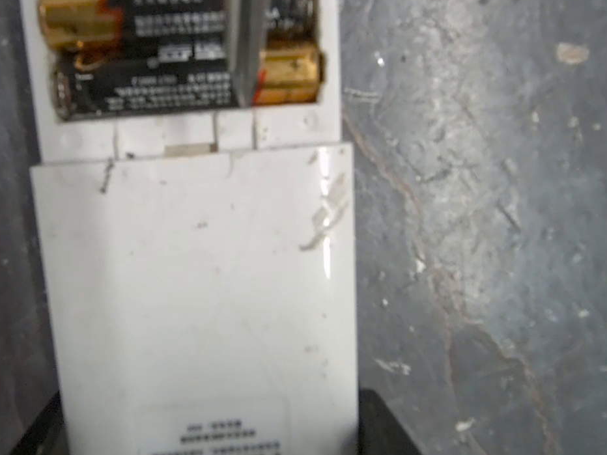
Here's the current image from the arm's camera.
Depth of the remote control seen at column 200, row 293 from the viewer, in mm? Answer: 76 mm.
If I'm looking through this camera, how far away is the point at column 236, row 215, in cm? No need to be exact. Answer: 7 cm.
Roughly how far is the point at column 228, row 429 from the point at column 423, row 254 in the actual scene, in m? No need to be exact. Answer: 0.05 m.
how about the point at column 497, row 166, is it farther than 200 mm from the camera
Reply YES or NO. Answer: NO.
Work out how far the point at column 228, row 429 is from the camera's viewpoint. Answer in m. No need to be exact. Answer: 0.08 m.
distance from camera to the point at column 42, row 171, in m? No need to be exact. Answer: 0.07 m.
